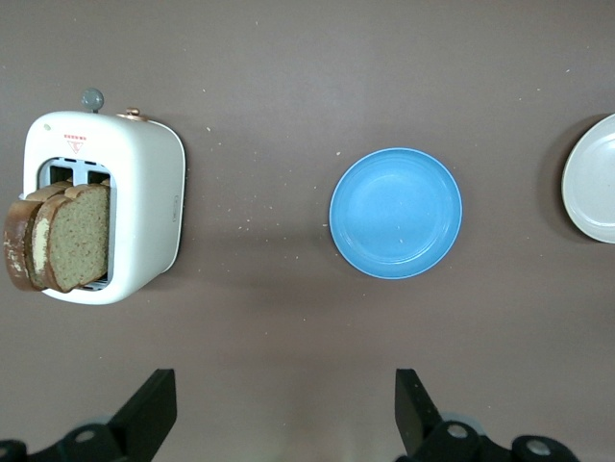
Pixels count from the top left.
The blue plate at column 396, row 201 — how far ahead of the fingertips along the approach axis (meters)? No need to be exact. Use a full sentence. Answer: In the pointing direction, the distance still to close between the jaws and the blue plate at column 396, row 201 is 0.42 m.
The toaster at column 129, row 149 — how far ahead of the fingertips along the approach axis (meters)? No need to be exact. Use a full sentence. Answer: In the pointing direction, the distance still to close between the jaws and the toaster at column 129, row 149 is 0.25 m.
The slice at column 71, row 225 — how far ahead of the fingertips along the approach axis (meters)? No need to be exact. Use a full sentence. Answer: In the pointing direction, the distance still to close between the jaws and the slice at column 71, row 225 is 0.22 m.
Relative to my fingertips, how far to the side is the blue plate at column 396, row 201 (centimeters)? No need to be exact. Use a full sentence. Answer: Lining my fingers up with the blue plate at column 396, row 201 takes a sideways move of 14 cm to the right.
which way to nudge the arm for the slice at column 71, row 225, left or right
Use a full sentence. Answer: To grasp the slice at column 71, row 225, the jaws have to slide left.
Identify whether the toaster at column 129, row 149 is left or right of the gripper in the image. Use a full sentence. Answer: In this image, the toaster at column 129, row 149 sits on the gripper's left.
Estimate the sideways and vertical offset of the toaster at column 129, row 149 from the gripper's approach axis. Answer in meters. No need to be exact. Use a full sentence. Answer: The gripper should go 0.19 m to the left and 0.13 m up.
